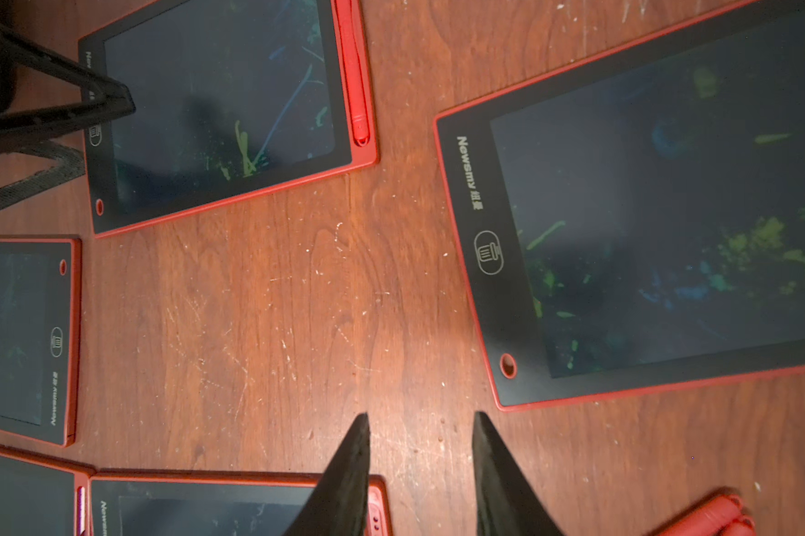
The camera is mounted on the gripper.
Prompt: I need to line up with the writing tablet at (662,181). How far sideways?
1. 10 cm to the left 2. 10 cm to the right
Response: 2.

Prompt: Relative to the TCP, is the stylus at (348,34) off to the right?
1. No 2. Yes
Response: 1.

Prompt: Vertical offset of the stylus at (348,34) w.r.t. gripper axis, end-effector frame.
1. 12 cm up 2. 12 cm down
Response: 1.

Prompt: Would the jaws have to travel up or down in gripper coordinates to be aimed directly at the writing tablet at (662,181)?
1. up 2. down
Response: 1.

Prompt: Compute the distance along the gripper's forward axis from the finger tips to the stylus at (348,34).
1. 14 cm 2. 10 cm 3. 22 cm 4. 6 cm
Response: 1.

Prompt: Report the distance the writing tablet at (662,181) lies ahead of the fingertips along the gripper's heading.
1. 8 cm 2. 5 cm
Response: 1.

